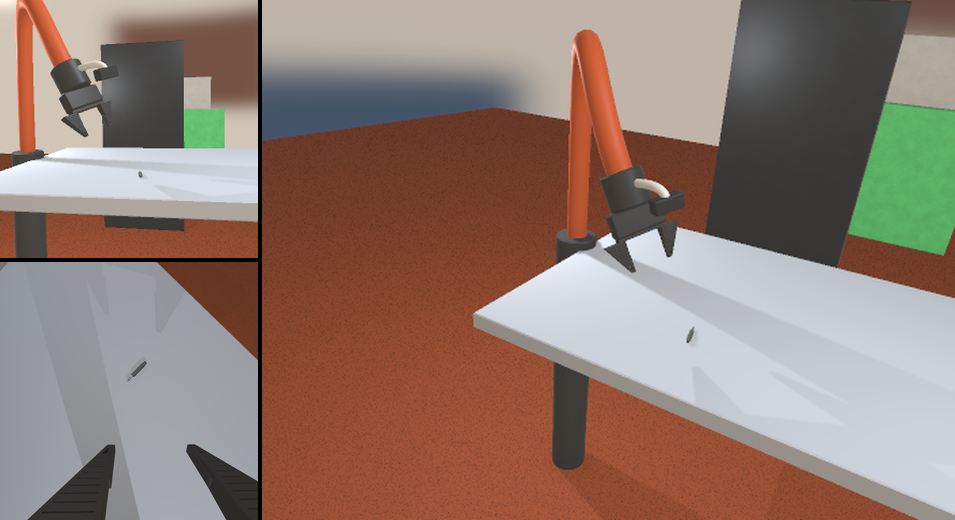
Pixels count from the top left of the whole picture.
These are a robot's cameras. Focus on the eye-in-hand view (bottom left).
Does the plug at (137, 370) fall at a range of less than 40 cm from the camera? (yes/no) Yes
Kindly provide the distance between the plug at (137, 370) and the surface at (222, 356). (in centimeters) ~13.1 cm
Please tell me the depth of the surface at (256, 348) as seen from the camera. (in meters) ~0.709 m
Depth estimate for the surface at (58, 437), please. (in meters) ~0.231 m
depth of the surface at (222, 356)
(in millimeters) ~174 mm
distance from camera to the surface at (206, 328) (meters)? ~0.184 m
